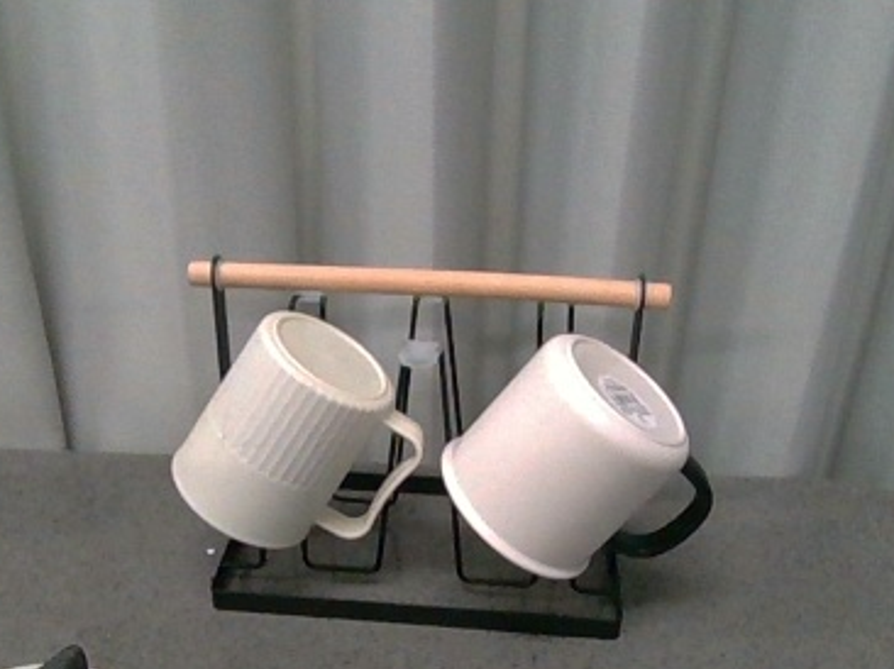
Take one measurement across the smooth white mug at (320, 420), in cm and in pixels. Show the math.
Actual size ≈ 11.3 cm
Endpoints: (244, 540), (365, 351)
Size in the image = √((365 - 244)² + (540 - 351)²) = 224 px
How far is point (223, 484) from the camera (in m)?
0.477
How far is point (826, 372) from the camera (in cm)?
64.1
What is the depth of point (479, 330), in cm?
58.5
